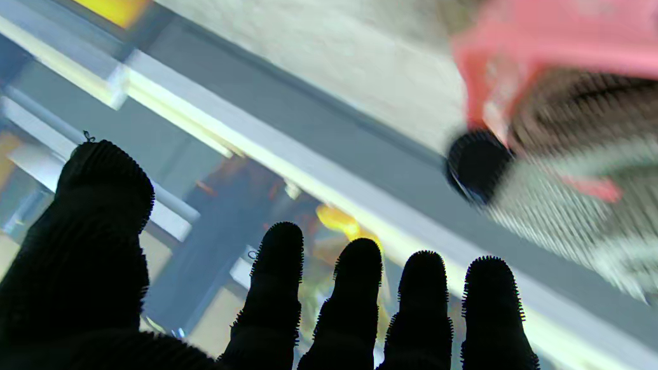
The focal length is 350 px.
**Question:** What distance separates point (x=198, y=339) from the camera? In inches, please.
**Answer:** approximately 16.9 in

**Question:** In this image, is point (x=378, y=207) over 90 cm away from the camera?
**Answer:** no

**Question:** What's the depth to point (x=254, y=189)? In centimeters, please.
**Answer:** approximately 47.6 cm

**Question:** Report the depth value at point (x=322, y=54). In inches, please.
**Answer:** approximately 15.4 in

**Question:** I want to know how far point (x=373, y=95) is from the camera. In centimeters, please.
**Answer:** approximately 41.4 cm

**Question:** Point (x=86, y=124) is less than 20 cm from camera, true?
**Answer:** no

